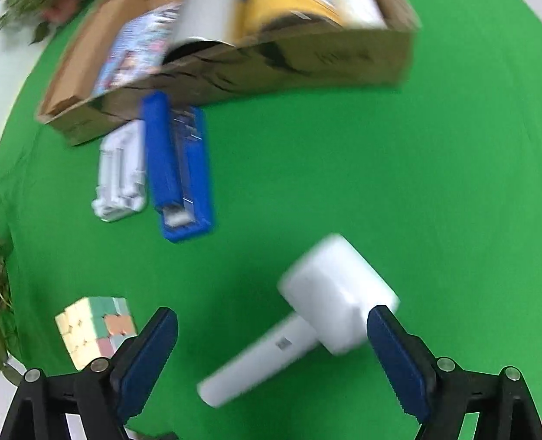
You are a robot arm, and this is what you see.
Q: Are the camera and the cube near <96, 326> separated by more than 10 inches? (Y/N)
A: N
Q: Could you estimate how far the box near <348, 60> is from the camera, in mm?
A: Around 174 millimetres.
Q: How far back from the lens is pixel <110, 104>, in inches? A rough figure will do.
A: 8 inches, roughly.
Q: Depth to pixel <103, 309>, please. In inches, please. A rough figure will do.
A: Depth: 7 inches.
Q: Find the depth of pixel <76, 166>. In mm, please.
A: 279 millimetres or so.
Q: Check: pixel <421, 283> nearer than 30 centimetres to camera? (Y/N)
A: Y
